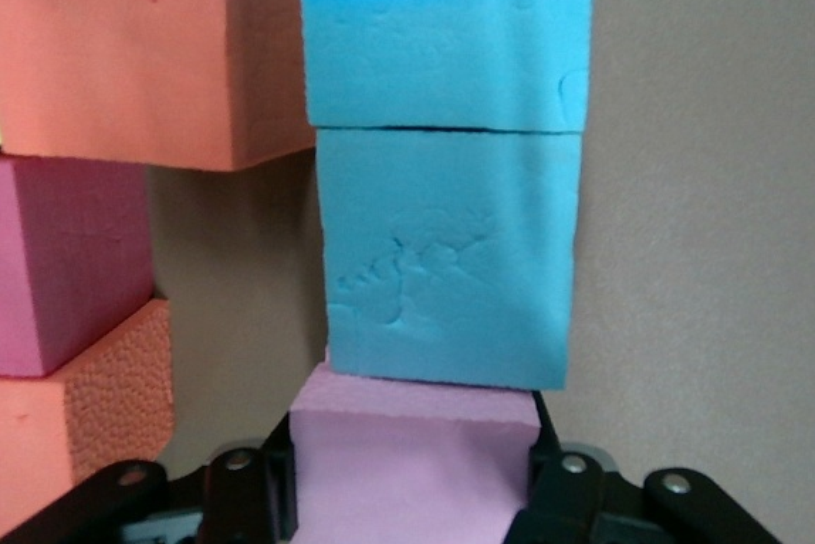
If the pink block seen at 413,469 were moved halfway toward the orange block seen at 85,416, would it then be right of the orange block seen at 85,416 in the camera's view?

Yes.

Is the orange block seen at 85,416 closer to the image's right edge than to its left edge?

No.

